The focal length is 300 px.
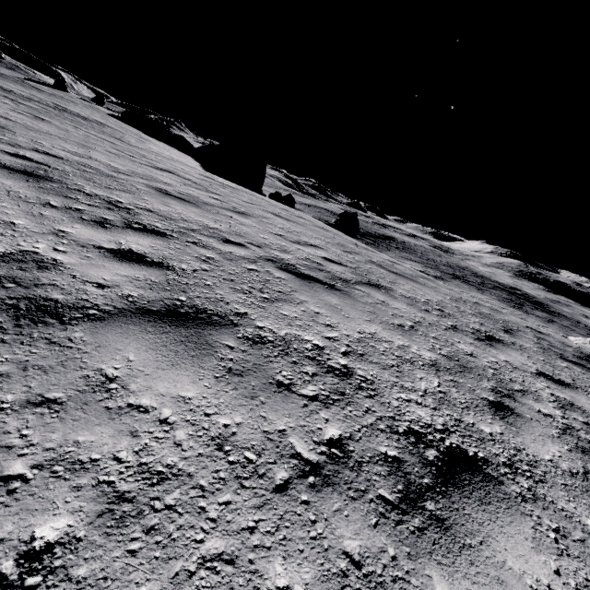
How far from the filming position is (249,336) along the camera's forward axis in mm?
2459

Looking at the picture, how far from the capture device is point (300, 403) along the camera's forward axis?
1.94 m

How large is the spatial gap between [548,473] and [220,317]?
110 inches

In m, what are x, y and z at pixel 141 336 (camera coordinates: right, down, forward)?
(-1.03, 0.28, 1.98)

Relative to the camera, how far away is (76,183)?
478 cm

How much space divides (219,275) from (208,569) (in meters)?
2.73

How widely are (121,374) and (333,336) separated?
1918 mm

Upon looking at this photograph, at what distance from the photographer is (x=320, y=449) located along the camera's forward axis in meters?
1.65

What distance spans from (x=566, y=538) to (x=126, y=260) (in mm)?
3869

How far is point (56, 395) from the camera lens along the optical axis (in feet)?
4.58

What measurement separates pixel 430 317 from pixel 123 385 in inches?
184

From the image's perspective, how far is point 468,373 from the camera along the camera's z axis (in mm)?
3359

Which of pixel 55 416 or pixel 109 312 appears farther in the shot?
pixel 109 312

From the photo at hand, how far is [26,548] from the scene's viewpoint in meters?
0.91

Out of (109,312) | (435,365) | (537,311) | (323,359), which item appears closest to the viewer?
(109,312)

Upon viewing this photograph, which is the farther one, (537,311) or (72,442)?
(537,311)

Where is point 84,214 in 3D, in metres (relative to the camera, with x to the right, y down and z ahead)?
(-2.61, -1.00, 3.66)

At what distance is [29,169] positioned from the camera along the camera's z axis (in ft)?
15.1

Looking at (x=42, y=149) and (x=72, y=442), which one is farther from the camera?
(x=42, y=149)

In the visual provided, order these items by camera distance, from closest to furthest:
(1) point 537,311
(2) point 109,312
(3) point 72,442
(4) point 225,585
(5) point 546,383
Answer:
1. (4) point 225,585
2. (3) point 72,442
3. (2) point 109,312
4. (5) point 546,383
5. (1) point 537,311

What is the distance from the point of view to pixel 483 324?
6.02 m

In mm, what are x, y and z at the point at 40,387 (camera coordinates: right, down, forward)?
(-1212, 440, 1402)

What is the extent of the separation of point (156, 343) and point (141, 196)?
4.59 meters
